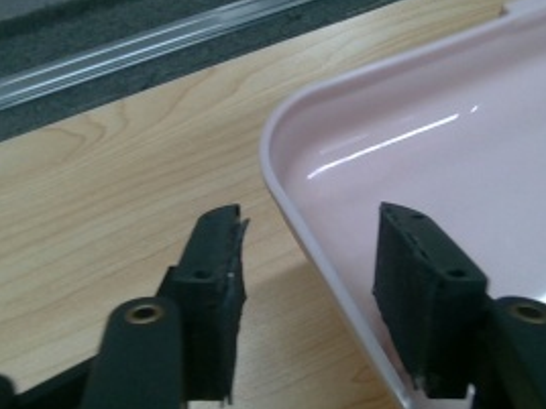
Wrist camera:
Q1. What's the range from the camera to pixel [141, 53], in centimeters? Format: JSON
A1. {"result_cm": 106.9}

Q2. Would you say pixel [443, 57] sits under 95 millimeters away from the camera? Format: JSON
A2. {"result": false}

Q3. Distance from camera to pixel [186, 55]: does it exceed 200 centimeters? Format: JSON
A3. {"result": false}

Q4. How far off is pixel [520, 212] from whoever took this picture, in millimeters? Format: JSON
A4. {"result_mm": 127}

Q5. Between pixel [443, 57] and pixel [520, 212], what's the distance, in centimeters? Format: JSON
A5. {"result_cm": 5.2}

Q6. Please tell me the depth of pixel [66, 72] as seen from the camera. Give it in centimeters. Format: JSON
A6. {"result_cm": 104.3}

